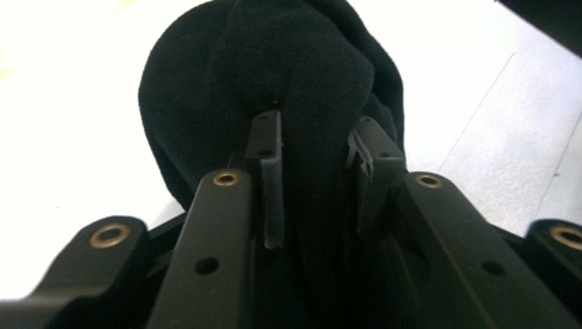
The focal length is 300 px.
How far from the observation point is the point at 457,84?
299mm

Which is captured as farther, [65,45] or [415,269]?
[65,45]

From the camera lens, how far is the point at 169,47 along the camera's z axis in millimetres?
127

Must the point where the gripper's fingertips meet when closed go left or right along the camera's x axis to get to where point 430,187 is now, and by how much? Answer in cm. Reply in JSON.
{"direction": "right", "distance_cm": 3.0}

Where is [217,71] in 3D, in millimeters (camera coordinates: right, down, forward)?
(-29, -36, 116)

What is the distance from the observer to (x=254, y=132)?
3.79 inches

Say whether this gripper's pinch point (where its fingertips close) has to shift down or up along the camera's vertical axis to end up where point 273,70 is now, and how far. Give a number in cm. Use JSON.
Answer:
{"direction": "up", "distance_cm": 3.0}

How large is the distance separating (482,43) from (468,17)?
36 mm

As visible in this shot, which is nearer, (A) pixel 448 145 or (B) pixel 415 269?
(B) pixel 415 269

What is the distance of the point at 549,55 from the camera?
333 mm

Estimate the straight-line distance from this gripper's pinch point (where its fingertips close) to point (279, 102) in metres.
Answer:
0.021

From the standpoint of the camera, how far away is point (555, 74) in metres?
0.325

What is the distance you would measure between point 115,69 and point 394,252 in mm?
256

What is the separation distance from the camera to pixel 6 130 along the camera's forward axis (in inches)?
8.19

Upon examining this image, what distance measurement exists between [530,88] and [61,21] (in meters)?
0.450

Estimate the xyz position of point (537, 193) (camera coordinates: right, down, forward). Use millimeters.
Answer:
(227, 27, 272)

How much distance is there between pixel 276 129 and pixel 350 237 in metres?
0.042

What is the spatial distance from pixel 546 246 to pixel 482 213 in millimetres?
226

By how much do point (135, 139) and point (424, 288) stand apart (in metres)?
0.223

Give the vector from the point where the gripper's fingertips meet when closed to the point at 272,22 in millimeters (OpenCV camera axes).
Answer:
(-12, -50, 6)

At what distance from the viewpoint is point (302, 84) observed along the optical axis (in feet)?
0.349

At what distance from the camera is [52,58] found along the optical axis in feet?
0.762

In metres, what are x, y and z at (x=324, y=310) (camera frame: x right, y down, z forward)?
(0.011, 0.047, 0.096)

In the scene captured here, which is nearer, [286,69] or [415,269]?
[415,269]

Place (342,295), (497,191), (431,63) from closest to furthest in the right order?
(342,295) < (497,191) < (431,63)

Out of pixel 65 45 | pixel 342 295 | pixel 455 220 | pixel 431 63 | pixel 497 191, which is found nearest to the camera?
pixel 455 220

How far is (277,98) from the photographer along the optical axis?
11.1 centimetres
